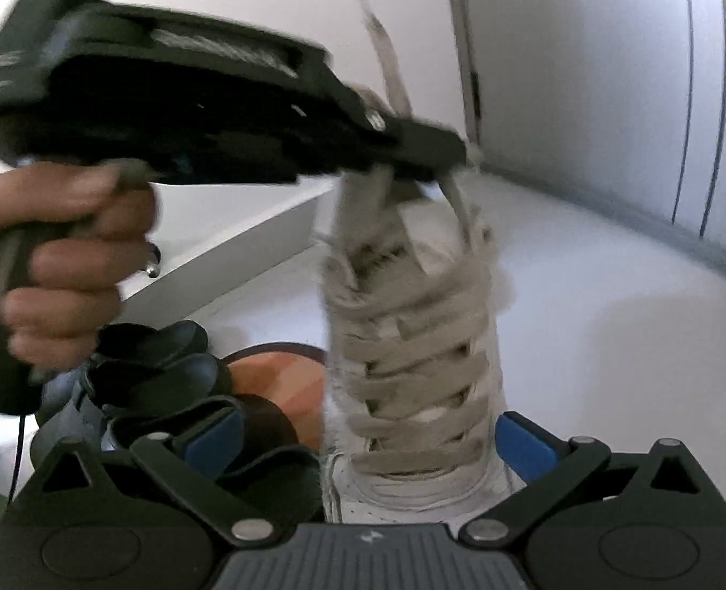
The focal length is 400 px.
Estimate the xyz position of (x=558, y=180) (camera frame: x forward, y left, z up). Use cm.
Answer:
(66.7, -36.4, 22.2)

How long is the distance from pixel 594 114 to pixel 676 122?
0.494 ft

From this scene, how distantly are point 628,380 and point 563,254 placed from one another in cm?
22.8

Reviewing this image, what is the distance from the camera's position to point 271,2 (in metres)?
0.466

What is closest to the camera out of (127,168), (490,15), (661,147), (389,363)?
(127,168)

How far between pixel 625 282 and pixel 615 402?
19.9 centimetres

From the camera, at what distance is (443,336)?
0.143 meters

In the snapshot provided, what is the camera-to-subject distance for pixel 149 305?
528 mm

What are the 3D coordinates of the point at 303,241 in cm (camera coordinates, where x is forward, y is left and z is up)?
(66.0, 9.9, 8.9)

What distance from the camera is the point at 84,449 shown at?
2.74 inches

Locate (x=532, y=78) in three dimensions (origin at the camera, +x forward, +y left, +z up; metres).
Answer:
(0.594, -0.298, 0.393)

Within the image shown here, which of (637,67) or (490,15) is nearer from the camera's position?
(637,67)

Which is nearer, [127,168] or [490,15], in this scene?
[127,168]

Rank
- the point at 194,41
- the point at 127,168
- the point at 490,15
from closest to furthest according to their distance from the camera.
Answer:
the point at 194,41 < the point at 127,168 < the point at 490,15

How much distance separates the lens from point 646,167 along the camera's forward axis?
0.501 m

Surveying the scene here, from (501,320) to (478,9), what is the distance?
0.589 meters

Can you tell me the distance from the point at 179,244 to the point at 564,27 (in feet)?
2.278

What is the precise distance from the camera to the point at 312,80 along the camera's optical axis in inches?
4.06

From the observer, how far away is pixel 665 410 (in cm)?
29.2

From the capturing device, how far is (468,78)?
0.713 metres

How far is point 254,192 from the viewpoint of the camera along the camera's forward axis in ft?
1.923

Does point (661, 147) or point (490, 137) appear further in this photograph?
point (490, 137)

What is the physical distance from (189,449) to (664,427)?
0.386m
